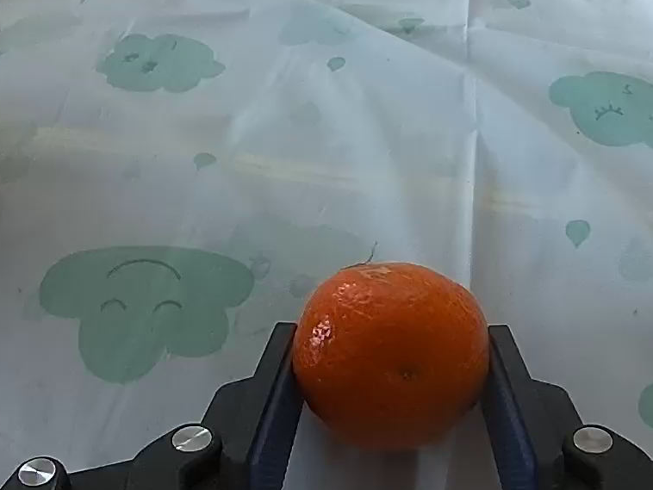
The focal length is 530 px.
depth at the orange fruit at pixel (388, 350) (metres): 0.094
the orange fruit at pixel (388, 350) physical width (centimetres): 3.8
